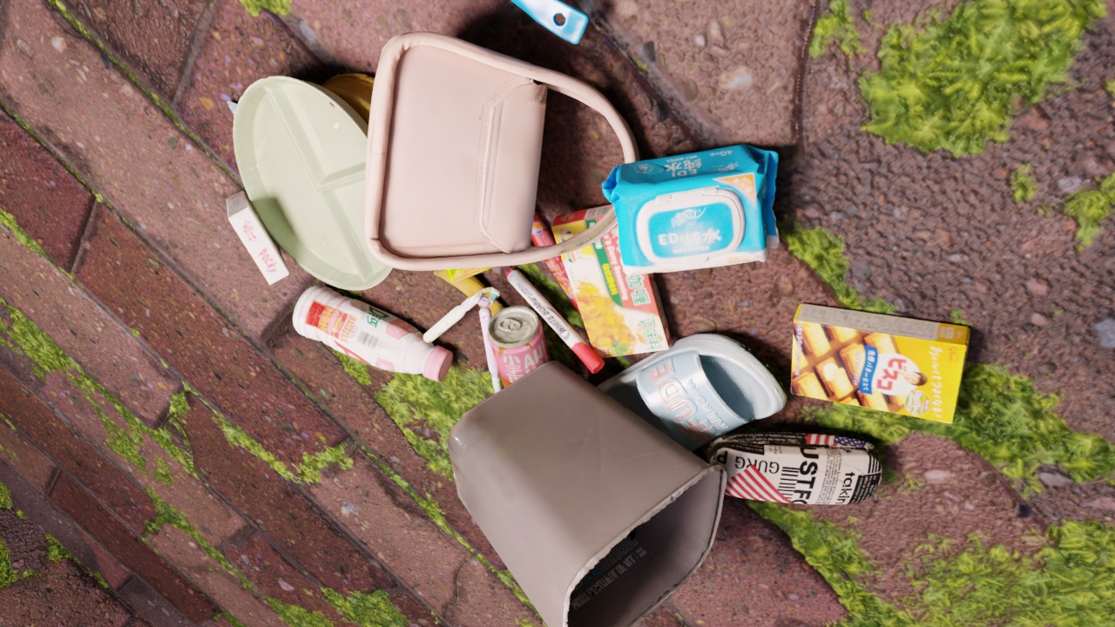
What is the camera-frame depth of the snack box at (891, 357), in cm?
70.3
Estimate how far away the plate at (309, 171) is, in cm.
81.8
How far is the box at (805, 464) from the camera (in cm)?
78.0
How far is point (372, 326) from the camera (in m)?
0.942
